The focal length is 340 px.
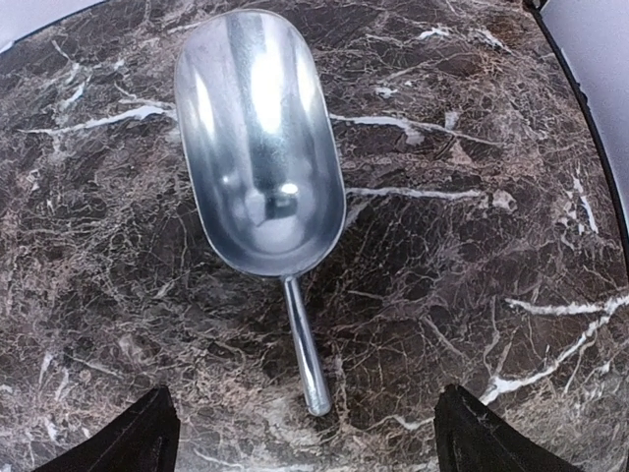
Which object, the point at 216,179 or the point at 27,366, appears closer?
the point at 216,179

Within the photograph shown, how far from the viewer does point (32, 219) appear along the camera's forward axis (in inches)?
6.61

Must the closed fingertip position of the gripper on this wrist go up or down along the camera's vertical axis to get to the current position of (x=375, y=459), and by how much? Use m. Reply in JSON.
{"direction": "down", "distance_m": 0.061}

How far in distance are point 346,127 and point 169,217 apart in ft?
0.35

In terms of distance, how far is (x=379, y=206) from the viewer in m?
0.17

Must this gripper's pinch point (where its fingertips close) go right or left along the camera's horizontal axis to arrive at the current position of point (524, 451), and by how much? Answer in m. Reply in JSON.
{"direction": "right", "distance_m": 0.048}

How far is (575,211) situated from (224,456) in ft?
0.82

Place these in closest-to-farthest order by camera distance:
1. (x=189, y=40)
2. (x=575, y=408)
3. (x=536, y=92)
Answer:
(x=189, y=40), (x=575, y=408), (x=536, y=92)

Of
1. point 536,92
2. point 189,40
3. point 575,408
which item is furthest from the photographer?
point 536,92

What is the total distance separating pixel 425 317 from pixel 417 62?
0.15 m

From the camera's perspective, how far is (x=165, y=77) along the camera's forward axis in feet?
0.61

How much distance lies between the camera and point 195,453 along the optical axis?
0.14 m

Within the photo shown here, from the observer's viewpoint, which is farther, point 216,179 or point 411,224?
point 411,224

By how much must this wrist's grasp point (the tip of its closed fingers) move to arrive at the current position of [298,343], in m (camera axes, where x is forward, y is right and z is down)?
(0.039, -0.003, -0.008)

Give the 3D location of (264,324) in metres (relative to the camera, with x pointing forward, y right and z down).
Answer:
(0.157, -0.019, 0.042)

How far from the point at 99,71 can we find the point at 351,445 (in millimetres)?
282

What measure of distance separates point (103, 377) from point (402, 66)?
0.826 ft

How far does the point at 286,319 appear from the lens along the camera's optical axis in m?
0.16

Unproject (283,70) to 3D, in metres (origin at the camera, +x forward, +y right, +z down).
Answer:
(0.116, -0.008, -0.062)

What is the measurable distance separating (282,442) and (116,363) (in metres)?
0.10

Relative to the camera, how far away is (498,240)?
0.537 ft

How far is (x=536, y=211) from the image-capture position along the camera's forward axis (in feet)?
0.55

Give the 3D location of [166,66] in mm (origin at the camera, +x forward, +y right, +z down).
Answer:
(187, -90, -110)

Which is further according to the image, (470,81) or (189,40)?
(470,81)

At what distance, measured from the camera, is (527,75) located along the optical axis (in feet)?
0.61

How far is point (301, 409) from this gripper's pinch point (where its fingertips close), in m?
0.06

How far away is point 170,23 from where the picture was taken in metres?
0.20
